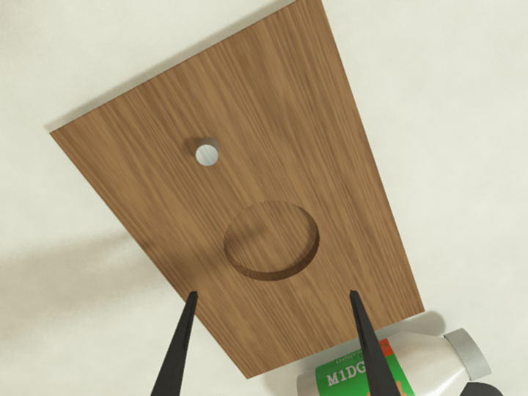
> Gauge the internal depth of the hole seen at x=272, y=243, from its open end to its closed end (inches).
Around 0.3 inches
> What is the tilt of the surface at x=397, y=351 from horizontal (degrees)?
Around 86 deg
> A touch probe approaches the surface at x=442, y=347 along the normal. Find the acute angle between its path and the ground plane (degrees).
Around 2 deg
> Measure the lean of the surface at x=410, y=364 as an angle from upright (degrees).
Around 19 deg
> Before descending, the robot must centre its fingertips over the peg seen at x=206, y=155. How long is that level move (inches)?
Around 2.2 inches
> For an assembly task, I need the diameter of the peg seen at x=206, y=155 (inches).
Around 0.4 inches
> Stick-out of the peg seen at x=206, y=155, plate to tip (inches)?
Around 0.5 inches
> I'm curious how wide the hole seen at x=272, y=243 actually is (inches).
Around 2.1 inches
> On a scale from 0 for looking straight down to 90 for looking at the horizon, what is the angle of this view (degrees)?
Around 27 deg
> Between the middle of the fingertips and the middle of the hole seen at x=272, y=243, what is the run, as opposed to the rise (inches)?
Around 0.3 inches
